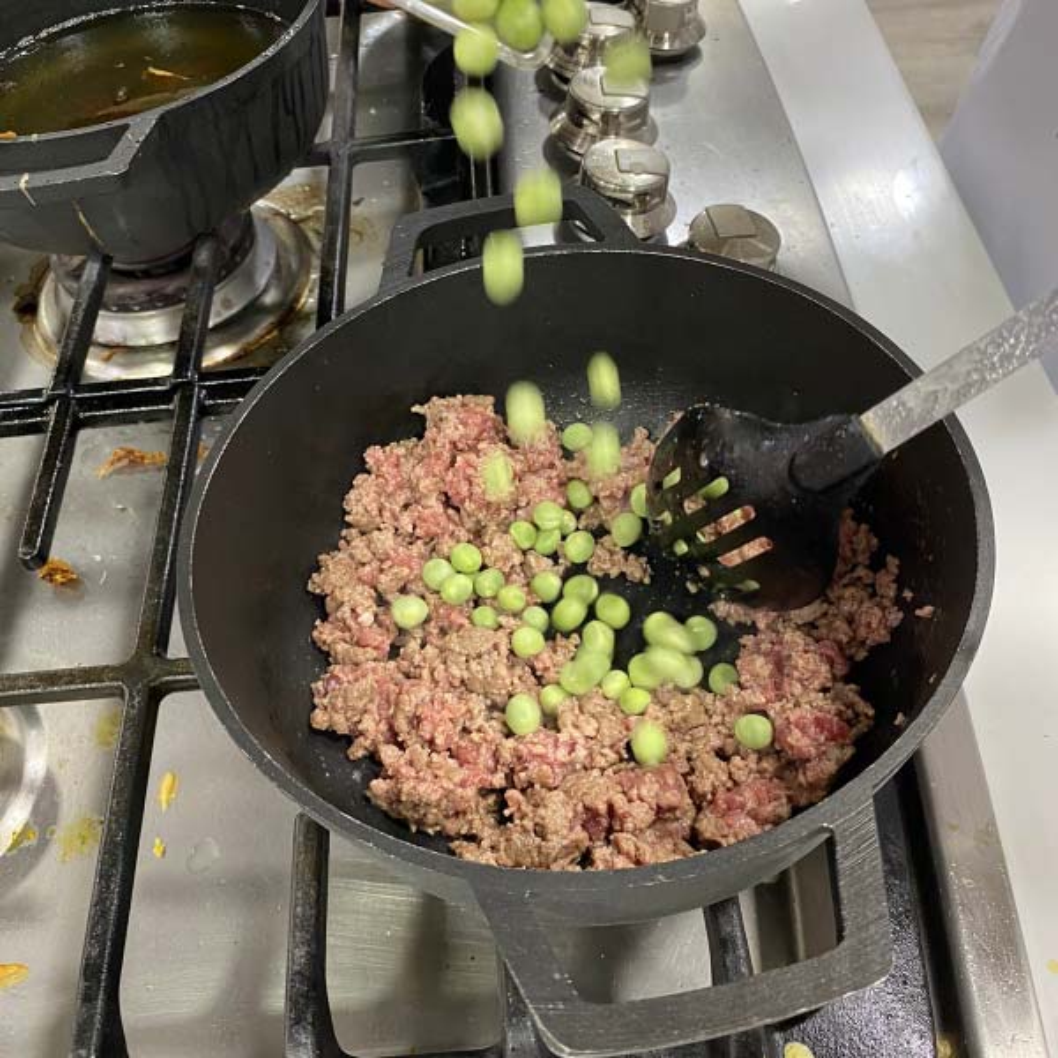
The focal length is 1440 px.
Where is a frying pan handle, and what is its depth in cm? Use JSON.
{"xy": [718, 1000], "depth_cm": 42.6}
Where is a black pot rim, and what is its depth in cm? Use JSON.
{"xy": [630, 879], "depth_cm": 44.2}
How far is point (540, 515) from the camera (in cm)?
64.2
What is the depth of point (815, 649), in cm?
59.4
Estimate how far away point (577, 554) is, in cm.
64.1
